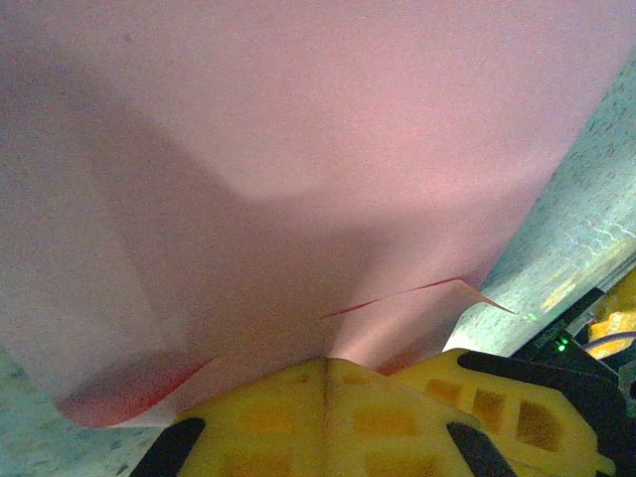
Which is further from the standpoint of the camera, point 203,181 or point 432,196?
point 432,196

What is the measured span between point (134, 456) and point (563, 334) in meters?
0.379

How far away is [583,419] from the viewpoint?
0.091 metres

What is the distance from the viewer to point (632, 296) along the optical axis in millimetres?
455

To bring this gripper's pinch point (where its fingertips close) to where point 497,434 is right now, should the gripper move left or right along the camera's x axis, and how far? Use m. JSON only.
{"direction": "right", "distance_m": 0.043}

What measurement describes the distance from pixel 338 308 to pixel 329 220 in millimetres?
25

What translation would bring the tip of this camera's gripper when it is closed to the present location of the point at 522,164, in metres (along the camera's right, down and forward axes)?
(0.049, -0.052, 0.001)

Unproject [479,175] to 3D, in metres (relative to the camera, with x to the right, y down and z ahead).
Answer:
(0.035, -0.014, 0.084)

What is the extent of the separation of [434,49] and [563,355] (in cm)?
36.6

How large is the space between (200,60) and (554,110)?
0.271ft

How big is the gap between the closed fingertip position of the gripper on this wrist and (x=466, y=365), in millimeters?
45

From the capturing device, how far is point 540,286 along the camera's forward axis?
20.5 centimetres

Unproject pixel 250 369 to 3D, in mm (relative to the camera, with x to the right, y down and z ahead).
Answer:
(-13, 25, 75)

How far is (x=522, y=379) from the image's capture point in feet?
0.332

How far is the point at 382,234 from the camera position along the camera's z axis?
74 millimetres

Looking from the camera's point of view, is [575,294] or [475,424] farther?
[575,294]

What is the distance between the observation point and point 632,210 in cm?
23.7

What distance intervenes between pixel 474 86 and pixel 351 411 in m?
0.060

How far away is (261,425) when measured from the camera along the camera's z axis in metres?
0.067

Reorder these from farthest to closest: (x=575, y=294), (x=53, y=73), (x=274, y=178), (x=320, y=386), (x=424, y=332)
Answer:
(x=575, y=294), (x=424, y=332), (x=320, y=386), (x=274, y=178), (x=53, y=73)

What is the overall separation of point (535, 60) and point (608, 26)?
0.88 inches

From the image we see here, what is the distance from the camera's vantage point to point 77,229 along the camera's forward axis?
0.134 ft

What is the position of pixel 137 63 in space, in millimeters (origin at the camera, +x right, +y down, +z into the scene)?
(-16, -16, 34)

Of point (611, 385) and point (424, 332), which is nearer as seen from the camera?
point (611, 385)

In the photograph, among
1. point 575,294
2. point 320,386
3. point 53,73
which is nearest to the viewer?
point 53,73

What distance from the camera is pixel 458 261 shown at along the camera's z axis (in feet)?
0.346

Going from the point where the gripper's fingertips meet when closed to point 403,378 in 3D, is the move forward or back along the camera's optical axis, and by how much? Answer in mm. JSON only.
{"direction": "forward", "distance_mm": 21}
